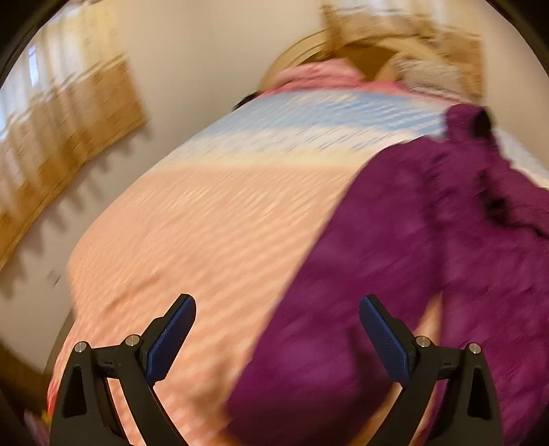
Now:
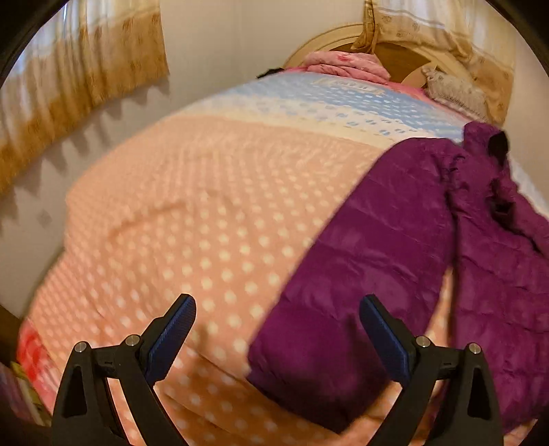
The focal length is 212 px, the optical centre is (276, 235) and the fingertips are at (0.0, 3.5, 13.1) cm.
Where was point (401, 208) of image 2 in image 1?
[375, 242]
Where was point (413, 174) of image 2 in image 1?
[389, 194]
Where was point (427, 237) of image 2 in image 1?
[406, 271]
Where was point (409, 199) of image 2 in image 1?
[385, 227]
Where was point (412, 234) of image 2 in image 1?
[389, 272]
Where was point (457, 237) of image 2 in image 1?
[443, 260]
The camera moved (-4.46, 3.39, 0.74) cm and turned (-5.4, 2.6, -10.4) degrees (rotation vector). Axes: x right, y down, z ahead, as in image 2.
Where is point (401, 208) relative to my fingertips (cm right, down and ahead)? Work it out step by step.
In image 1: (375, 242)
Lens distortion: too large to triangulate
Depth ≈ 19.5 cm
Right of the camera ≈ 13.2 cm
Down from the camera ≈ -2.9 cm
From the fingertips = (right, down, depth) - fingertips = (13.2, -2.9, 19.5) - (0.0, 3.5, 13.1) = (13.2, -6.4, 6.4) cm
Would closing now pinch that exact spot? no
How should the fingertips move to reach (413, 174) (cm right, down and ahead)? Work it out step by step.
In image 1: (389, 194)
Lens distortion: too large to triangulate
Depth ≈ 23.9 cm
Right of the camera ≈ 19.0 cm
Down from the camera ≈ -8.4 cm
From the fingertips = (right, down, depth) - fingertips = (19.0, -8.4, 23.9) - (0.0, 3.5, 13.1) = (19.0, -11.9, 10.8) cm
Would closing now pinch that exact spot? no
